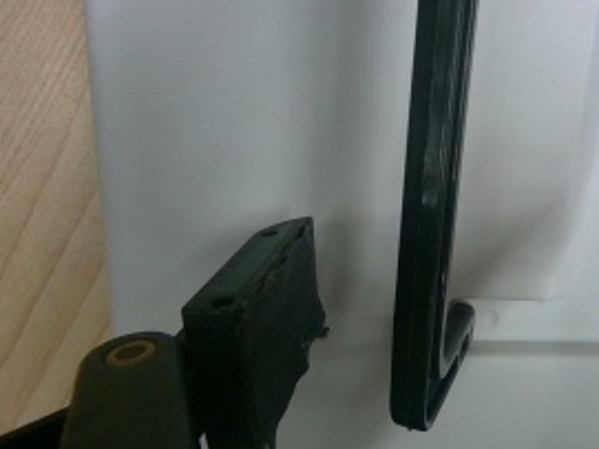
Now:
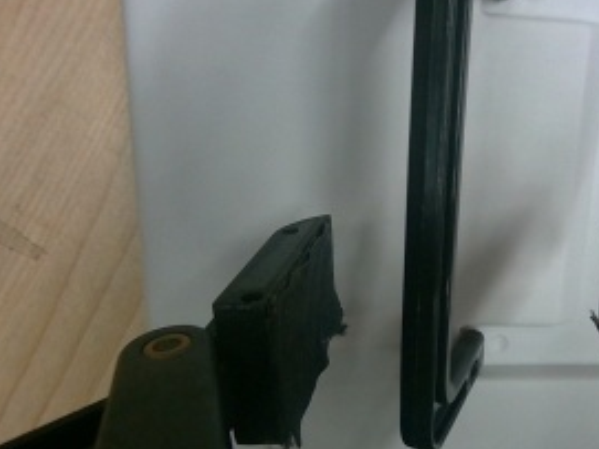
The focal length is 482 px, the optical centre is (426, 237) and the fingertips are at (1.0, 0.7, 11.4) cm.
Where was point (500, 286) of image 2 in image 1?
[493, 261]
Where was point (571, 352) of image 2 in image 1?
[566, 329]
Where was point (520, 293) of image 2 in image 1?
[513, 266]
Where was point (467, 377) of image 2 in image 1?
[458, 352]
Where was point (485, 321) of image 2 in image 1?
[475, 295]
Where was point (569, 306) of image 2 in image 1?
[563, 280]
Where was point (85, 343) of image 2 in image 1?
[38, 311]
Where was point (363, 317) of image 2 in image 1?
[347, 288]
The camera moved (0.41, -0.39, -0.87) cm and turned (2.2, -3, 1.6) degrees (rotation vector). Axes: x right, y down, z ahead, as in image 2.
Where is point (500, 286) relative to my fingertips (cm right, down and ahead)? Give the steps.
Match in image 1: (493, 261)
Lens distortion: small
With the camera's turn undone = (493, 261) rotated by (-2.2, 3, -1.6) degrees = (520, 278)
Disparity in x = 520 - 500 = 20 px
Pixels from centre = 520 - 426 = 94 px
Depth = (focal length * move right - pixels from centre * move ahead) / disparity = (482 * 0.41 - 94 * (-0.87)) / 20 = (197.62 - (-81.78)) / 20 = 279.4 / 20 = 14.0 cm
Right of the camera = (x - centre x) * depth / focal length = (500 - 426) * 14.0 / 482 = 2.1 cm
Down from the camera = (y - centre y) * depth / focal length = (286 - 237) * 14.0 / 482 = 1.4 cm
Offset = (right, down, depth) - fingertips = (2.1, 1.4, 14.0) - (1.0, 0.7, 11.4) = (1.1, 0.7, 2.6) cm
Would closing now pinch that exact spot? no
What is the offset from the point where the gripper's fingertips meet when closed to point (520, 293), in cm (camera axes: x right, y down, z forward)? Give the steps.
Match in image 1: (513, 266)
Lens distortion: small
With the camera's turn undone = (513, 266) rotated by (-2.2, 3, -1.6) degrees = (541, 282)
Disparity in x = 541 - 520 = 21 px
Pixels from centre = 541 - 426 = 115 px
Depth = (focal length * move right - pixels from centre * move ahead) / disparity = (482 * 0.41 - 115 * (-0.87)) / 21 = (197.62 - (-100.05)) / 21 = 297.67 / 21 = 14.2 cm
Right of the camera = (x - centre x) * depth / focal length = (520 - 426) * 14.2 / 482 = 2.8 cm
Down from the camera = (y - centre y) * depth / focal length = (293 - 237) * 14.2 / 482 = 1.6 cm
Offset = (right, down, depth) - fingertips = (2.8, 1.6, 14.2) - (1.0, 0.7, 11.4) = (1.8, 0.9, 2.8) cm
Would closing now pinch that exact spot? no
